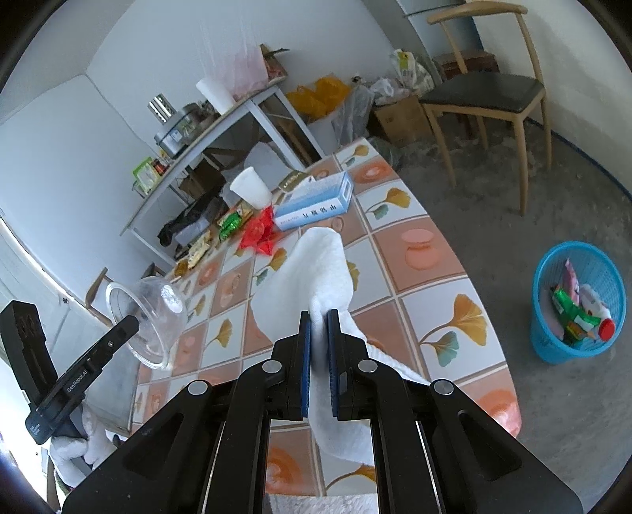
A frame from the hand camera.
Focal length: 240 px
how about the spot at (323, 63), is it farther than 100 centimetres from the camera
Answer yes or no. Yes.
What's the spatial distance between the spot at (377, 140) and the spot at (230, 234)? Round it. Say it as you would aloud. Ninety-seven centimetres.
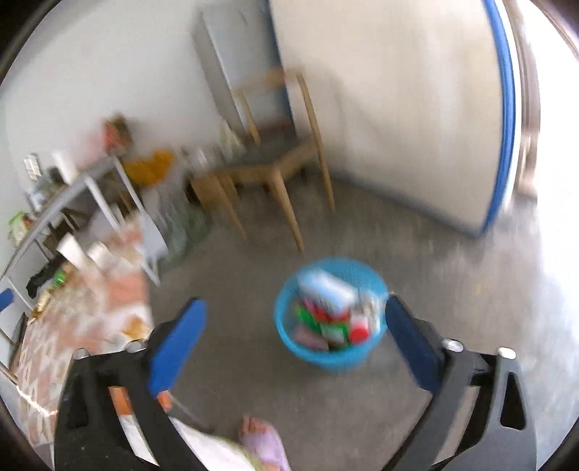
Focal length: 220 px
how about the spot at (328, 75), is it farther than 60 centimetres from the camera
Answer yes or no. Yes.
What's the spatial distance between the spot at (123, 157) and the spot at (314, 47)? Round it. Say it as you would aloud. One hundred eighty-five centimetres.
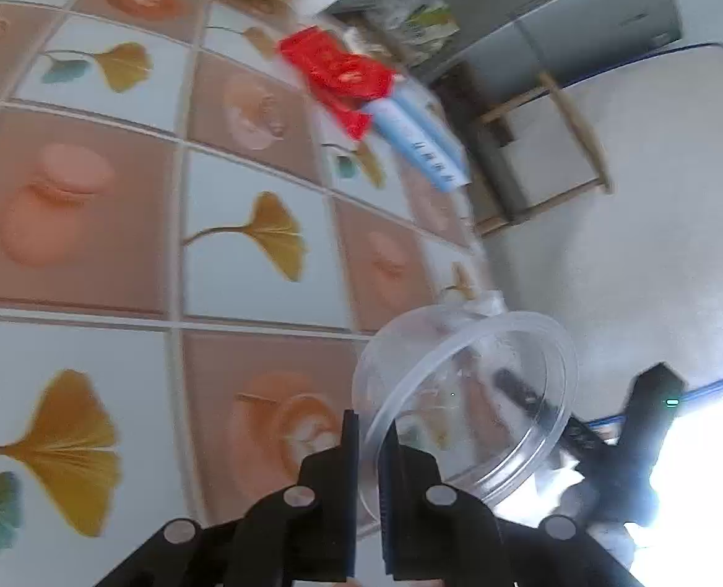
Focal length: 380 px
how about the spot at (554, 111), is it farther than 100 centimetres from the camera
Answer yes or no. Yes.
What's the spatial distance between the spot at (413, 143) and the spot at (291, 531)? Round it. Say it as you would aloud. Thirty-five centimetres.
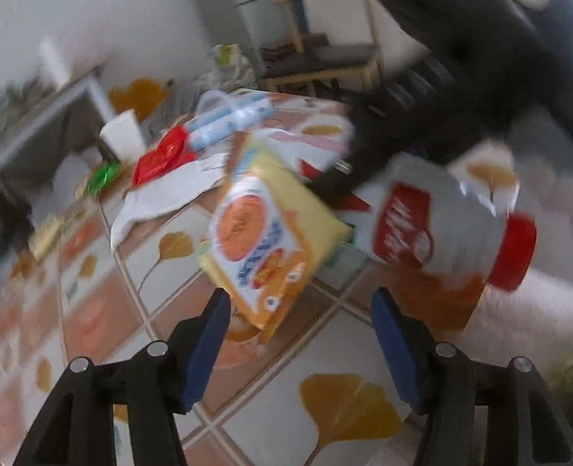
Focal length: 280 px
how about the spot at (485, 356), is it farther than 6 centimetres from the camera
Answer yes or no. Yes.
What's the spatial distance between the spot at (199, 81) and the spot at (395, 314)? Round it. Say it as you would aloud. One hundred fifty-eight centimetres.
